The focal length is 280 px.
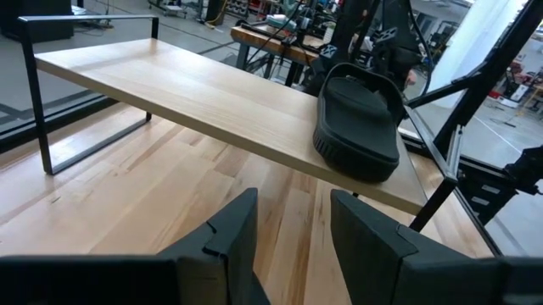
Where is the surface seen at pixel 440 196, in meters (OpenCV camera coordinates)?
(0.139, 0.035, 0.227)

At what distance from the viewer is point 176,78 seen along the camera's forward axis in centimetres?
32.4

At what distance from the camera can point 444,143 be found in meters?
0.729

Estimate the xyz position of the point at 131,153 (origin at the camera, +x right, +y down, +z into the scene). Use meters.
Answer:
(-0.219, -0.002, 0.425)

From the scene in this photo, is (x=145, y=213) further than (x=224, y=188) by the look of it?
No

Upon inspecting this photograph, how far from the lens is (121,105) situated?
21.18 inches

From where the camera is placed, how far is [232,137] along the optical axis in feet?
0.810

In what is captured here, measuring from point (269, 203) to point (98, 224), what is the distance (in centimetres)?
22.2

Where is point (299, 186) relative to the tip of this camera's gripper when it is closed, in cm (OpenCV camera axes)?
(3.5, 3.7, 37.1)

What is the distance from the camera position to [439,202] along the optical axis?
0.230 m

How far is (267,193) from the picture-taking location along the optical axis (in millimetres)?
440

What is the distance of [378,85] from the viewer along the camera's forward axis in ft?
1.199

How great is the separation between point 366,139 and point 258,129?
0.334 feet

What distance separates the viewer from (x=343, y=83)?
36.1cm

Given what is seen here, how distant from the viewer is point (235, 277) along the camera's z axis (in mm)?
68

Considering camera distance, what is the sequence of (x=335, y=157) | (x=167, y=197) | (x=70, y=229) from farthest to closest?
(x=167, y=197) > (x=70, y=229) > (x=335, y=157)

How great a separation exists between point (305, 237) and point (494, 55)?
62.4 centimetres

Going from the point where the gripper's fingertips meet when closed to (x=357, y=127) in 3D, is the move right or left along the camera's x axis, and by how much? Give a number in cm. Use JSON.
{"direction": "right", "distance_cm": 7.2}

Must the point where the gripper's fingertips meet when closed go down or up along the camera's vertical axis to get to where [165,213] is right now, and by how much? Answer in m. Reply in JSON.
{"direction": "down", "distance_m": 0.055}

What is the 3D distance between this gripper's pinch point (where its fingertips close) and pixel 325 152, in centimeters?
14.1

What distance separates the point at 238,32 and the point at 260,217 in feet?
5.600

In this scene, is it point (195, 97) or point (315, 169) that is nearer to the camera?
point (315, 169)

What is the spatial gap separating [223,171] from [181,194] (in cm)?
8.9

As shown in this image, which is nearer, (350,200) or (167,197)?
(350,200)

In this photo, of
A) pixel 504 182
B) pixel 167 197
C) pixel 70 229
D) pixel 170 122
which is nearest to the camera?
pixel 70 229

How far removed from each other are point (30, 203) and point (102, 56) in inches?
7.26

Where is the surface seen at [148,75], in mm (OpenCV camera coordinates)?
(-140, -89, 308)
